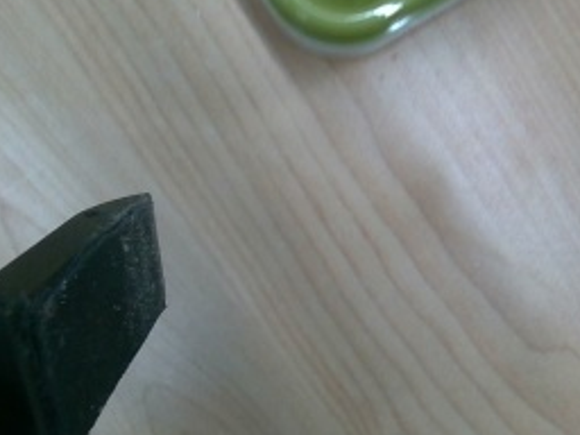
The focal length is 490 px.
depth at the spot at pixel 447,261 - 16.1 cm
depth at the spot at pixel 384,152 - 15.8 cm
depth at the spot at pixel 182,105 - 16.1 cm
depth at the spot at pixel 447,427 - 17.2 cm
